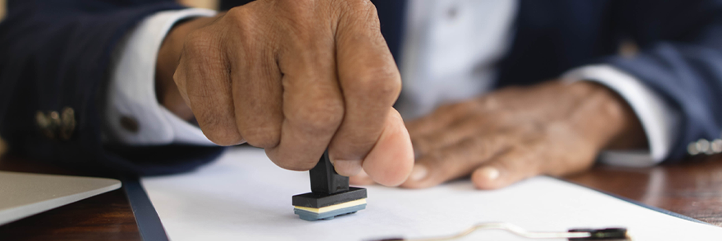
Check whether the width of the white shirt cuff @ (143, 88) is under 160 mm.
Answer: Yes
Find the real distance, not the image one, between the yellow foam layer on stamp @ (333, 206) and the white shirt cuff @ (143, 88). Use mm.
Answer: 194 mm
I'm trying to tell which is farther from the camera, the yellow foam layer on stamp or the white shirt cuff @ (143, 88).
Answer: The white shirt cuff
